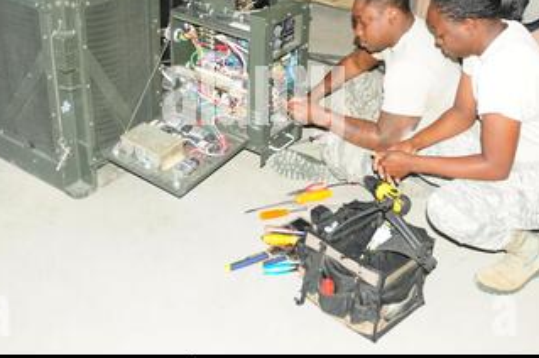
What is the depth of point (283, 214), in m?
2.824
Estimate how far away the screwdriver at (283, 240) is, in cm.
255.7
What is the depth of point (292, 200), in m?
2.938
